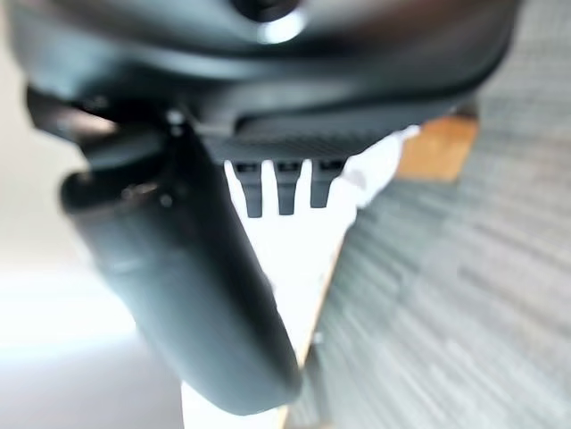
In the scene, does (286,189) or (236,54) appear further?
(286,189)

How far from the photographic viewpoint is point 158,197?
52mm

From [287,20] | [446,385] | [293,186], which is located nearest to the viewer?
[287,20]

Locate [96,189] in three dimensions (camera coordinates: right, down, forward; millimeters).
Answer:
(-36, -7, 52)

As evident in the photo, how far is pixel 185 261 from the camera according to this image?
0.056m

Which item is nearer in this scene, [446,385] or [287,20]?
[287,20]

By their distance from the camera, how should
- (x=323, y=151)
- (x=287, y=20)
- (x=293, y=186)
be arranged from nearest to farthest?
1. (x=287, y=20)
2. (x=323, y=151)
3. (x=293, y=186)

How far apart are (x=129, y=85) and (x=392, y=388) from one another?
1145 mm

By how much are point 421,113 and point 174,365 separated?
3.20 inches

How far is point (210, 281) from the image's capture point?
0.059 meters

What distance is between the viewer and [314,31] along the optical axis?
4.1 centimetres

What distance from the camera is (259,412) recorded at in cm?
7.8

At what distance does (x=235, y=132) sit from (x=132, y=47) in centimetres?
2.2

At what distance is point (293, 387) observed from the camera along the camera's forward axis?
81 mm

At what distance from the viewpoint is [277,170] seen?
0.140 m

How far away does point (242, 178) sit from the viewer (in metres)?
0.150

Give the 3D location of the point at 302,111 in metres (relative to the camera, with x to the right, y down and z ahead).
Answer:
(0.003, -0.022, 0.053)

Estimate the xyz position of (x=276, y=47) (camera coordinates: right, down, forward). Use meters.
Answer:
(-0.001, -0.028, 0.043)

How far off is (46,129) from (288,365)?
0.082 meters

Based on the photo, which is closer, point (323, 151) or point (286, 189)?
point (323, 151)

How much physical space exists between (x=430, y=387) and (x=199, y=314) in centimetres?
100.5

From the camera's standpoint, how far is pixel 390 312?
95.4cm

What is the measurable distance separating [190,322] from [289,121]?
1.94 inches
